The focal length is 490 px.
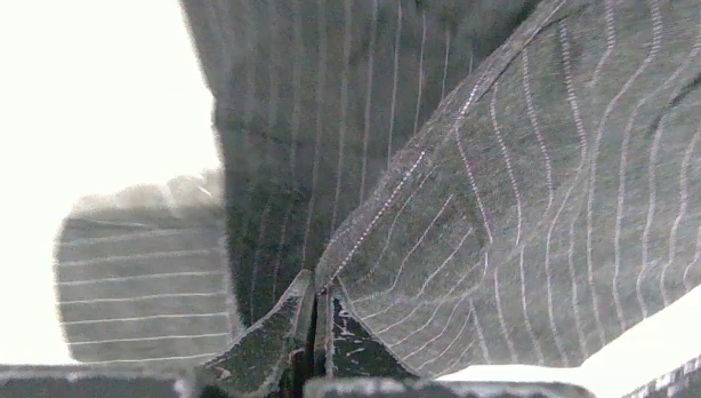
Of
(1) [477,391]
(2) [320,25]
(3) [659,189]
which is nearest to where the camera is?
(1) [477,391]

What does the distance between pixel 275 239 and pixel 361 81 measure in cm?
10.3

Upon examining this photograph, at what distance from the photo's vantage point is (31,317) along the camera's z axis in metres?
0.298

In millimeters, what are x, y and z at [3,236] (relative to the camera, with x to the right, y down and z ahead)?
(-204, 22, 283)

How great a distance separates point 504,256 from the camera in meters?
0.294

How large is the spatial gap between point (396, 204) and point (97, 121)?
173 millimetres

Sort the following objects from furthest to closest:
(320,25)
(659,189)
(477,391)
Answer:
(659,189) → (320,25) → (477,391)

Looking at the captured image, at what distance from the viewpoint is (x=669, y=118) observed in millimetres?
285

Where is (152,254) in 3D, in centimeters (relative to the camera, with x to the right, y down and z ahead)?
(-11.1, 3.1, 27.2)

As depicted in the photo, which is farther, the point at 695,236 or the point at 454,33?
the point at 695,236

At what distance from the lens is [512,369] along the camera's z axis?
33.6 centimetres

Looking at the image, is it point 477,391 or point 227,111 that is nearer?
point 477,391

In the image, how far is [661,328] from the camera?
339 millimetres

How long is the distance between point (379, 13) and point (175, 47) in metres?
0.110

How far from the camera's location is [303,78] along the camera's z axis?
0.274 meters

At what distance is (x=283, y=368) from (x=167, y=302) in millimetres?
222

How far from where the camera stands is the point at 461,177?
0.281 meters

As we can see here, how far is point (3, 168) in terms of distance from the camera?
0.272m

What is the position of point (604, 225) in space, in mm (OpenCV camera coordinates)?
(153, 16, 299)

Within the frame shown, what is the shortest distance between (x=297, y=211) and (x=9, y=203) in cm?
16.6

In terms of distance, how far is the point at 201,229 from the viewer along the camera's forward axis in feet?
0.932

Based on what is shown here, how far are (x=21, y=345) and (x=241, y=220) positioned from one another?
167 millimetres

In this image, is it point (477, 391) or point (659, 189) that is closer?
point (477, 391)
